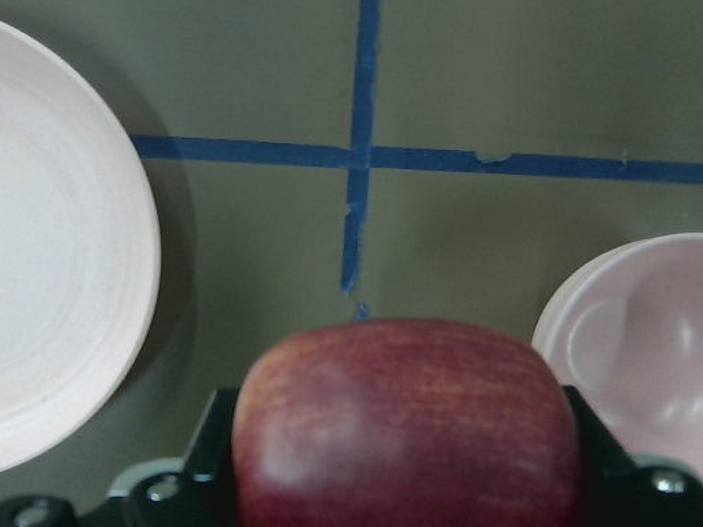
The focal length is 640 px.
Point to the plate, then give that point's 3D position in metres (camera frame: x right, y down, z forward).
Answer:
[13,241], at (-0.148, -0.010, 0.280)

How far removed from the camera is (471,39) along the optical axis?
28.9 cm

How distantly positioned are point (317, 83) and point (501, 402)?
0.20 m

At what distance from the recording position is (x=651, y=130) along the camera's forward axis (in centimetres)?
30.2

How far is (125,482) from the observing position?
0.367 feet

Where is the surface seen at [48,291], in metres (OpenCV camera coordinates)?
(-0.134, 0.012, 0.284)

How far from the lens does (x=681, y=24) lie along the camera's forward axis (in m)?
0.30

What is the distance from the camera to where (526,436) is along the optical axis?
0.12 m

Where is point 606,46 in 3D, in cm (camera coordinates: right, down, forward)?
(11.6, -9.9, 29.5)

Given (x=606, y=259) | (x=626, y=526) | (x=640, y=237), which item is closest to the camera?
(x=626, y=526)

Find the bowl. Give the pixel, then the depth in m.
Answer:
(673,351), 0.318 m

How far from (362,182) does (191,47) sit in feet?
0.31

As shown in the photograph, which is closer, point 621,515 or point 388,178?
point 621,515

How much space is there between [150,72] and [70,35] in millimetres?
36

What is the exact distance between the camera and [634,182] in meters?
0.31

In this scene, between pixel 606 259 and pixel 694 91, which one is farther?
pixel 694 91

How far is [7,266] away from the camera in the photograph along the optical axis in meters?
0.28

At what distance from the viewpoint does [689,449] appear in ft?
0.99

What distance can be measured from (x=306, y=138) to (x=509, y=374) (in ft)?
0.61

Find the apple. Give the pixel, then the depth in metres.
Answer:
(407, 454), 0.115 metres
